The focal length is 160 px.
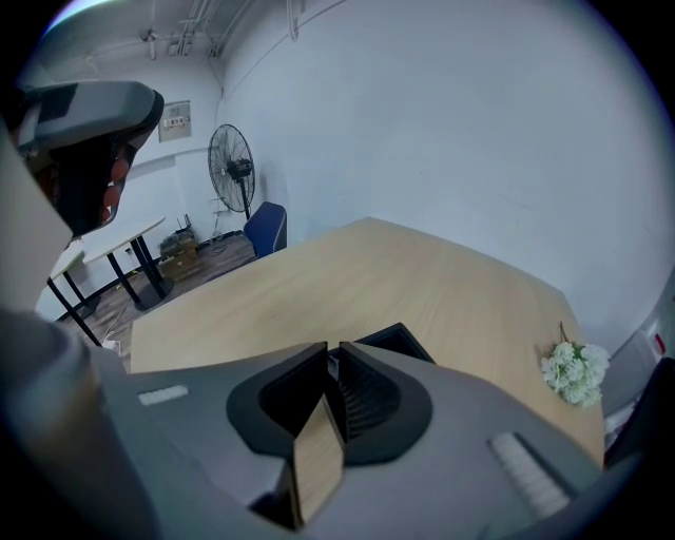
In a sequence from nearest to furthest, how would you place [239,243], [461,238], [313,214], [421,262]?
1. [421,262]
2. [461,238]
3. [313,214]
4. [239,243]

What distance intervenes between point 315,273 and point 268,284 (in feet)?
0.406

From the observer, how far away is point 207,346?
0.769ft

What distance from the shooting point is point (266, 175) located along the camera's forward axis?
1371mm

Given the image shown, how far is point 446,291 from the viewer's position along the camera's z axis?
13.74 inches

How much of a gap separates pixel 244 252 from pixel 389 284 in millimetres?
2188

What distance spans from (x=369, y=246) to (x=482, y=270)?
1.319ft

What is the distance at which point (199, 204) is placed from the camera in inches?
78.34

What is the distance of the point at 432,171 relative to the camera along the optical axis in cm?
53.9

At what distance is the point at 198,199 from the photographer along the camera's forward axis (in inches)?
77.04

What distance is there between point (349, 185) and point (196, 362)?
0.961 meters

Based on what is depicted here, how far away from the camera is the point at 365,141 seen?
0.668 m

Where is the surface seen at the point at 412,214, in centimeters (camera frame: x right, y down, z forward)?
(36.5, -25.0, 67.9)

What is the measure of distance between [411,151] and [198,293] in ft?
3.020

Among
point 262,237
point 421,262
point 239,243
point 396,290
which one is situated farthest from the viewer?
point 239,243

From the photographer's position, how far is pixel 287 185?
1.205 m

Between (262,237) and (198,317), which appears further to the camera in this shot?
(262,237)

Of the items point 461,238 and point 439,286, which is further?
point 461,238

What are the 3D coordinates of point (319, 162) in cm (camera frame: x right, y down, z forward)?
(-9.8, -67.5, 91.2)

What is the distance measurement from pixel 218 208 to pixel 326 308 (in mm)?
2843

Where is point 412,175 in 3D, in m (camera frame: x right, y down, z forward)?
(0.344, -0.408, 0.603)

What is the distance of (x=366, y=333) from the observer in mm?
268

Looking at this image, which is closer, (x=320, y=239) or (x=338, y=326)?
(x=338, y=326)
